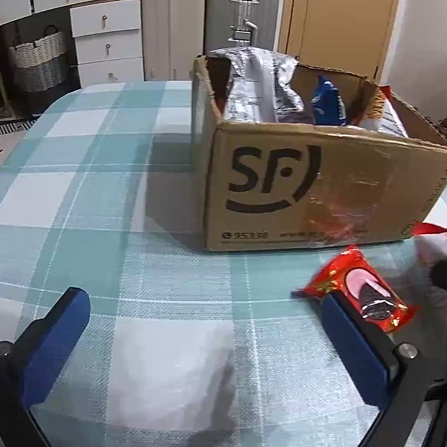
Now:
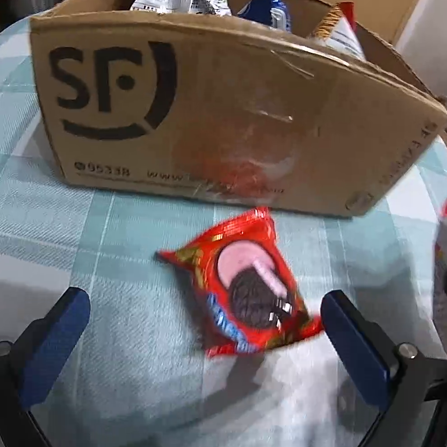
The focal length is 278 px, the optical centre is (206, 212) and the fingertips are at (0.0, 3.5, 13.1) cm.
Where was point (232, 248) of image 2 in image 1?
[351, 274]
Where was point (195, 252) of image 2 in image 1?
[327, 283]
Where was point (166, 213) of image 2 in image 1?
[288, 262]
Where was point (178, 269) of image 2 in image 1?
[311, 299]
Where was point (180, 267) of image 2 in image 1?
[313, 297]
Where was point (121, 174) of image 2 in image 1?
[260, 238]
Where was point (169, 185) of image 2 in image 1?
[293, 241]
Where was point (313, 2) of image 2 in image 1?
[346, 75]
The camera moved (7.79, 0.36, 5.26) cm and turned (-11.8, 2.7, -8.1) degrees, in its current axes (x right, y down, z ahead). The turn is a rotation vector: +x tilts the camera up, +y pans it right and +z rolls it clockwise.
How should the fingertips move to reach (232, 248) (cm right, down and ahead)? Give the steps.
In image 1: (351, 274)
Lens distortion: too large to triangulate
Depth ~ 13.8 cm
Right of the camera = (x - centre x) * depth / focal length = (232 - 206) * 13.8 / 278 = 1.3 cm
Down from the camera = (y - centre y) * depth / focal length = (248 - 212) * 13.8 / 278 = 1.8 cm
From the fingertips = (right, down, depth) - fingertips = (1.3, 1.8, 13.8) - (0.0, 3.5, 13.1) = (1.3, -1.7, 0.7) cm
Between the fingers? maybe
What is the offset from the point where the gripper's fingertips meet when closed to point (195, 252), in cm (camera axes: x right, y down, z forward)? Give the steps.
In image 1: (327, 283)
Lens distortion: too large to triangulate
Depth ~ 13.8 cm
Right of the camera = (x - centre x) * depth / focal length = (195 - 206) * 13.8 / 278 = -0.5 cm
Down from the camera = (y - centre y) * depth / focal length = (252 - 212) * 13.8 / 278 = 2.0 cm
From the fingertips = (right, down, depth) - fingertips = (-0.5, 2.0, 13.8) - (0.0, 3.5, 13.1) = (-0.5, -1.5, 0.7) cm
Between the fingers? maybe
